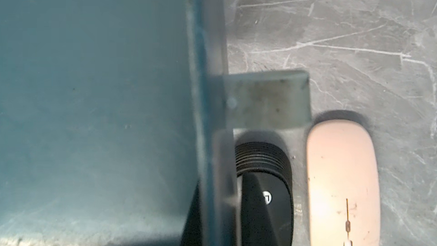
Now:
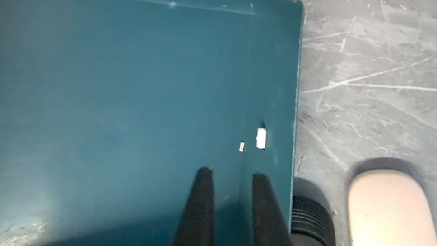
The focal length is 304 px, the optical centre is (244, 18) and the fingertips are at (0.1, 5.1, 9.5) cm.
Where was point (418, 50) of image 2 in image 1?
[375, 17]
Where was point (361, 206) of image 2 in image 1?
[318, 150]
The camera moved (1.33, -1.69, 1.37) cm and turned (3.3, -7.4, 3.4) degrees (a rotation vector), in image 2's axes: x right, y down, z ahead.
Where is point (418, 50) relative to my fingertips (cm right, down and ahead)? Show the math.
Same point in image 1: (375, 17)
Lens distortion: small, but non-square pixels can throw off triangulation
Estimated depth ≈ 23.8 cm
Right of the camera ≈ 13.6 cm
Down from the camera ≈ 2.3 cm
From the fingertips = (right, down, depth) - fingertips = (13.6, 2.3, 23.8) - (0.1, 5.1, 9.5) = (13.5, -2.8, 14.3) cm
Between the fingers? no
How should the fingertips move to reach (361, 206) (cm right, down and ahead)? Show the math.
Same point in image 1: (318, 150)
Lens distortion: small
With the camera's turn undone = (318, 150) rotated by (-3.3, 7.4, -3.4) degrees = (373, 172)
Shift in y = 172 - 206 = -34 px
Pixels from centre = 172 - 18 = 154 px
Depth = (focal length · move down - pixels from centre · move ahead) / shift = (304 · (-1.69) - 154 · 1.37) / (-34) = (-513.76 - 210.98) / (-34) = -724.74 / (-34) = 21.3 cm
Right of the camera ≈ 8.3 cm
Down from the camera ≈ 12.3 cm
From the fingertips = (right, down, depth) - fingertips = (8.3, 12.3, 21.3) - (0.1, 5.1, 9.5) = (8.2, 7.2, 11.8) cm
Between the fingers? no
